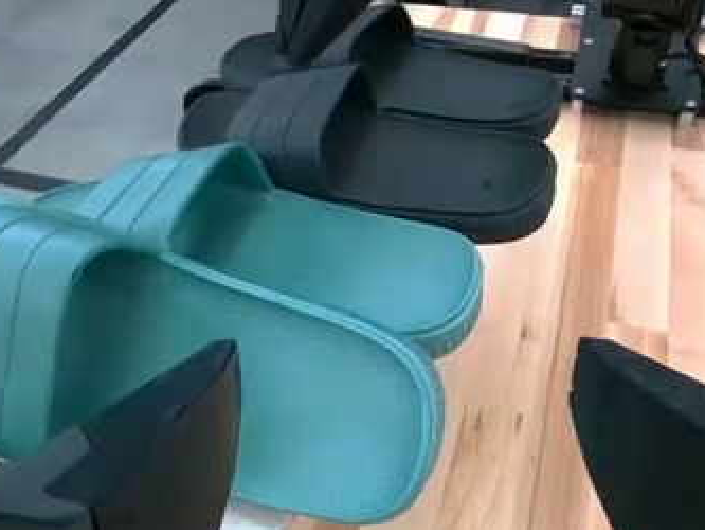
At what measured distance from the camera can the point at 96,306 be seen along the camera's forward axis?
11.64 inches

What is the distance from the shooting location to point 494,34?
0.842 metres

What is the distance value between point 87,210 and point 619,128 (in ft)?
1.817

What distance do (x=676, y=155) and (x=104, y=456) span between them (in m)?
0.700

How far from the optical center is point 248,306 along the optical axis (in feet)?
0.935

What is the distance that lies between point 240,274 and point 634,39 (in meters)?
0.530

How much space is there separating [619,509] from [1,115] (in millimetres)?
2622

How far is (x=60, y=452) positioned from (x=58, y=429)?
0.745 ft

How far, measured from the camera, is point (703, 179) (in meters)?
0.640

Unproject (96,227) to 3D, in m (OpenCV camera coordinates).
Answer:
(-0.108, -0.016, 0.287)

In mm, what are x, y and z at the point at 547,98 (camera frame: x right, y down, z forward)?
(124, -106, 435)

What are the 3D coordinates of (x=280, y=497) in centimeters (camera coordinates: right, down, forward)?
(-2.8, 8.8, 26.3)

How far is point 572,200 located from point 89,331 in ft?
1.541

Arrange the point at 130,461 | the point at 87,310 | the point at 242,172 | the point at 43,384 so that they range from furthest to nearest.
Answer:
1. the point at 242,172
2. the point at 87,310
3. the point at 43,384
4. the point at 130,461

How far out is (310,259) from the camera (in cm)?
34.9

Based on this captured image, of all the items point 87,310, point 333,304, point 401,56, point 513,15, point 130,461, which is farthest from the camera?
point 513,15

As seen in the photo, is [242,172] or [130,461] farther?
[242,172]

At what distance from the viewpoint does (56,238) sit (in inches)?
10.41

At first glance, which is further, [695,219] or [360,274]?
[695,219]

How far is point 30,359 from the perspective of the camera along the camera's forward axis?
259mm

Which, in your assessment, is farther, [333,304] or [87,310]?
[333,304]

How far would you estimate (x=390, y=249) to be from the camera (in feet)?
1.146

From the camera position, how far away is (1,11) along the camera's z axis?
2893mm
